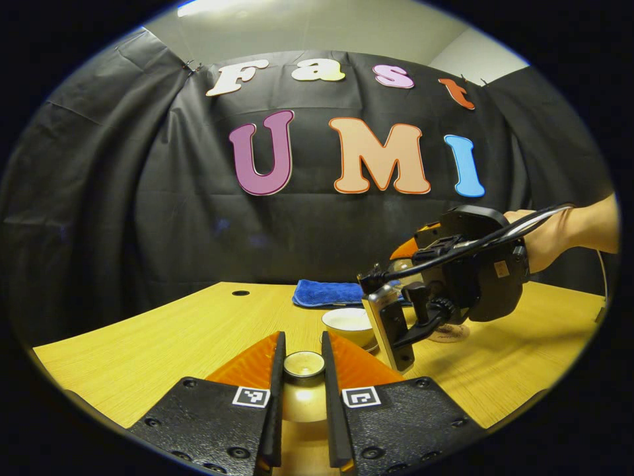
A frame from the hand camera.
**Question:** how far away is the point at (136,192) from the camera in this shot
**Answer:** 49.7 centimeters

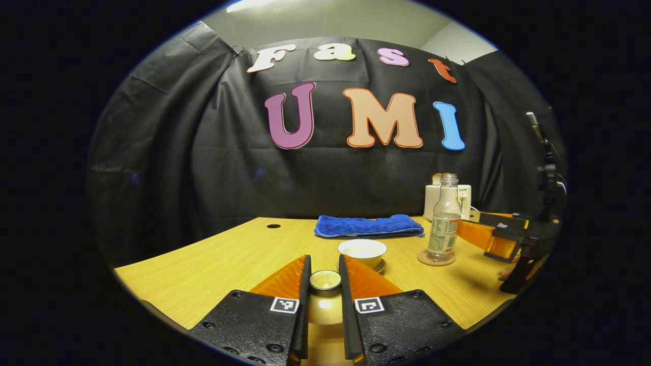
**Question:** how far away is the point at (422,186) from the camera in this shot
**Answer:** 61.6 centimeters

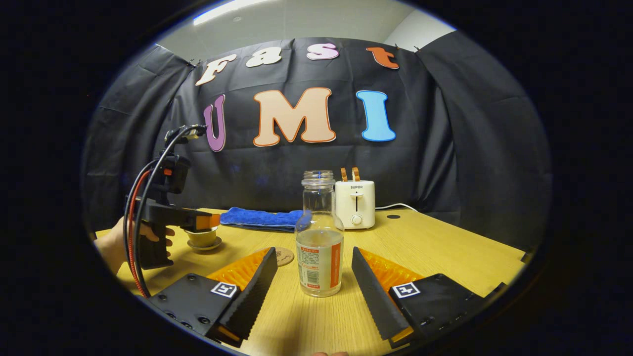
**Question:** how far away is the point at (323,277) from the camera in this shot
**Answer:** 16.0 centimeters

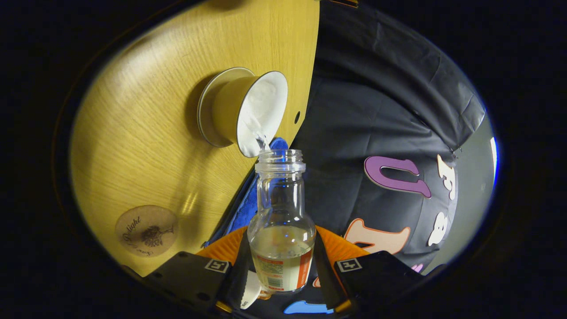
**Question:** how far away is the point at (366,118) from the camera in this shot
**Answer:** 50.4 centimeters

